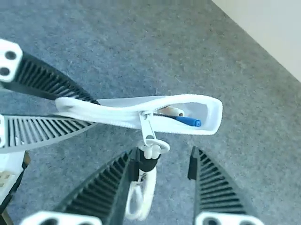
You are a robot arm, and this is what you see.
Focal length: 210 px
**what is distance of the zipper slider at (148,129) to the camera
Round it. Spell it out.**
Fifteen centimetres.

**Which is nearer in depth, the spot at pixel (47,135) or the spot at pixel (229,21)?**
The spot at pixel (47,135).

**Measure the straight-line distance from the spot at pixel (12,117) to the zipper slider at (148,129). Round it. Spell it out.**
Eight centimetres.

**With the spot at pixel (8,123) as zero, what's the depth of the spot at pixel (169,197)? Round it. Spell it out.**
Eighteen centimetres.

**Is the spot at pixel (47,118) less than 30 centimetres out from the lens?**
Yes.

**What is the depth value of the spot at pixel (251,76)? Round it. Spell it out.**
Forty-five centimetres.

